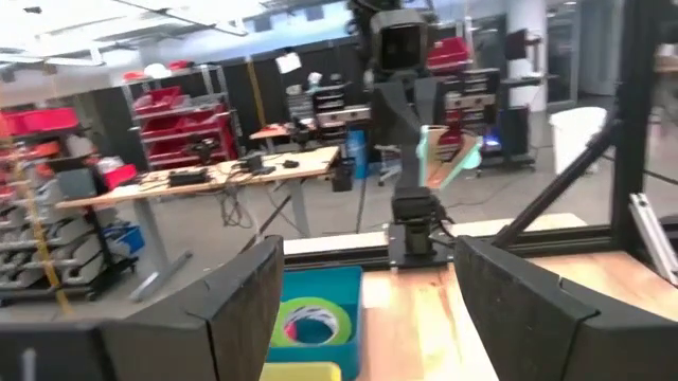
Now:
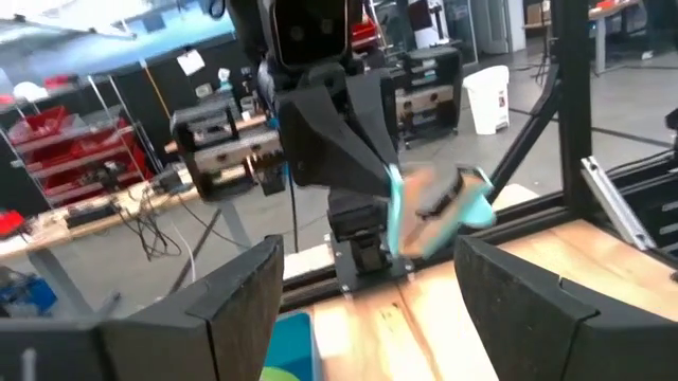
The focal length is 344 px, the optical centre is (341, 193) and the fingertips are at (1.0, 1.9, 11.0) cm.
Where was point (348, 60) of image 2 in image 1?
[422, 70]
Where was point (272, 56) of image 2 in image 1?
[376, 62]
